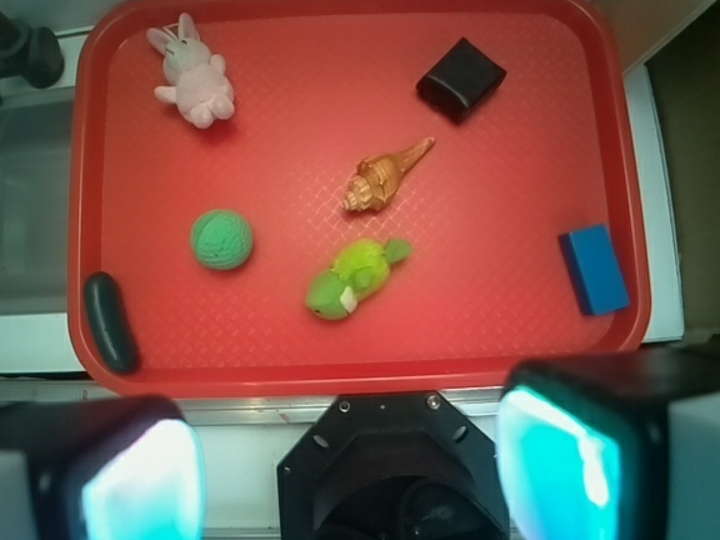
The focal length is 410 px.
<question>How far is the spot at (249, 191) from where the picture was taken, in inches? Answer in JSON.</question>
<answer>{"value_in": 11.7}</answer>
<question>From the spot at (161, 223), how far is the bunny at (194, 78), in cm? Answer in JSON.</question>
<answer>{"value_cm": 10.3}</answer>
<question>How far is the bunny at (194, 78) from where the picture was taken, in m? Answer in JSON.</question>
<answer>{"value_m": 0.274}</answer>
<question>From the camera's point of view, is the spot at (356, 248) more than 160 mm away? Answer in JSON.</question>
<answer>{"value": true}</answer>
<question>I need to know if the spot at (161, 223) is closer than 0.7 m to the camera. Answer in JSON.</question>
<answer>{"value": true}</answer>
